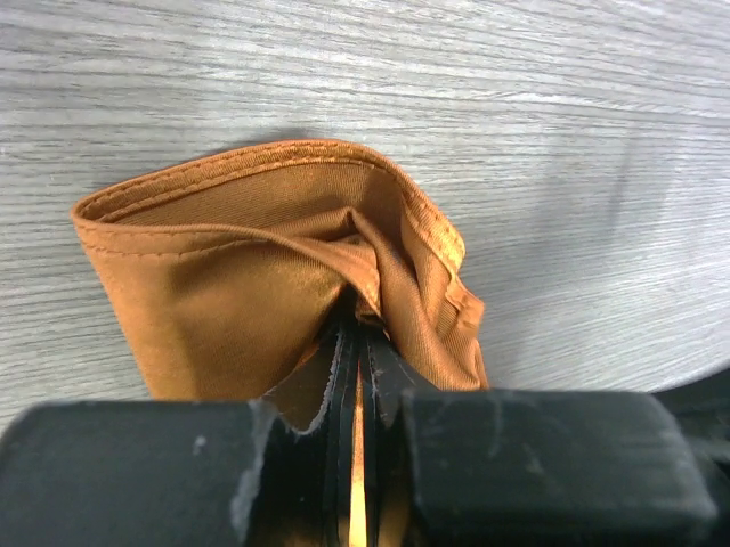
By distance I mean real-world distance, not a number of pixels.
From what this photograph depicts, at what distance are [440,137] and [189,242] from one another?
0.086 meters

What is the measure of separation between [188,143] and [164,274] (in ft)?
0.112

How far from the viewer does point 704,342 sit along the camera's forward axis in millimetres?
307

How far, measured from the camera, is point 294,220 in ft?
0.435

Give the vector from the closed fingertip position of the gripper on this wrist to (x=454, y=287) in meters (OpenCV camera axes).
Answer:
(0.036, -0.014, 0.017)

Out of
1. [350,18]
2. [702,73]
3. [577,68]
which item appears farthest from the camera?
[702,73]

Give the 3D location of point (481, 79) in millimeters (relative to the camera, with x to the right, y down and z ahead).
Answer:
(38, -65, 148)

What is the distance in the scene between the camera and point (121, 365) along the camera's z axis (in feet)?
0.405

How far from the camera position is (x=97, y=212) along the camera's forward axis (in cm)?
10.7

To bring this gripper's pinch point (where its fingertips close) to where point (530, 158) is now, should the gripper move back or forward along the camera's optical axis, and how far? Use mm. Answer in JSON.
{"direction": "forward", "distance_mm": 21}

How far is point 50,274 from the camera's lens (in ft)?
0.353

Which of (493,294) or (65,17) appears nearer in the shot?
(65,17)

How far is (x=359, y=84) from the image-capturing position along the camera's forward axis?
0.421 feet

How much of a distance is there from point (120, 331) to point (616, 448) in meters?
0.122

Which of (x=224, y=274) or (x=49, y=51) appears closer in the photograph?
(x=49, y=51)

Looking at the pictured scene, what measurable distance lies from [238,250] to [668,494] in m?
0.110

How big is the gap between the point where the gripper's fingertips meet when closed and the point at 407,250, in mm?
32

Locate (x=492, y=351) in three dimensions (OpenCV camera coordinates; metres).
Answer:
(0.056, 0.034, 0.199)

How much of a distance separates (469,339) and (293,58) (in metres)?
0.117

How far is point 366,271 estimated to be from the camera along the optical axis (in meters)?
0.135

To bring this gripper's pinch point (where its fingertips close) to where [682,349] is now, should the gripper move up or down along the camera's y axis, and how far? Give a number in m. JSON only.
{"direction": "down", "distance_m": 0.031}

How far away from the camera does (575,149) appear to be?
0.180 metres

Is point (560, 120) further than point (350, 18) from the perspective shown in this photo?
Yes

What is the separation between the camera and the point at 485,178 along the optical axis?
6.41 inches

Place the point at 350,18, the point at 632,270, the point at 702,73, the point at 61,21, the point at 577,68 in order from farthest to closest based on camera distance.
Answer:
the point at 632,270 > the point at 702,73 > the point at 577,68 > the point at 350,18 > the point at 61,21

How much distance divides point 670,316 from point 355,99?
0.247 m

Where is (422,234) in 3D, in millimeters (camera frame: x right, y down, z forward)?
(19, -14, 149)
